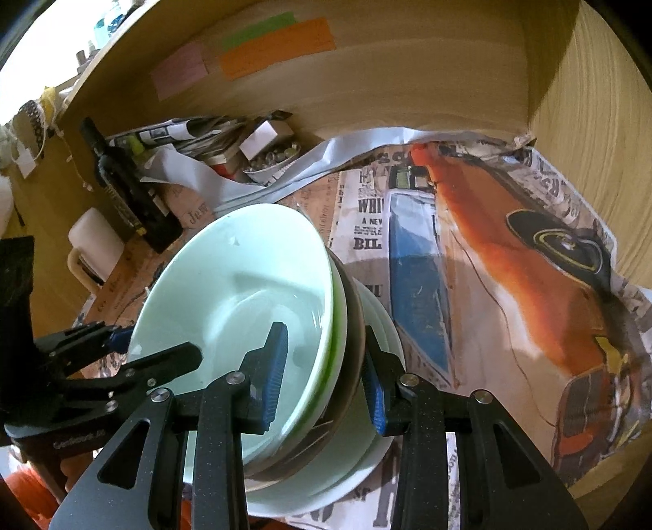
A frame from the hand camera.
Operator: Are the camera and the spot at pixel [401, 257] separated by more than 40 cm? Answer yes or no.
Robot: no
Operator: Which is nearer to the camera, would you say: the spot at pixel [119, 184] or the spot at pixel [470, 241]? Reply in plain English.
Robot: Closer: the spot at pixel [470, 241]
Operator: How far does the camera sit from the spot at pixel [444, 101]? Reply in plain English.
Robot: The camera is 29.9 cm from the spot at pixel [444, 101].
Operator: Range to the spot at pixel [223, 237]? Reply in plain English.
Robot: That's 15.5 cm.
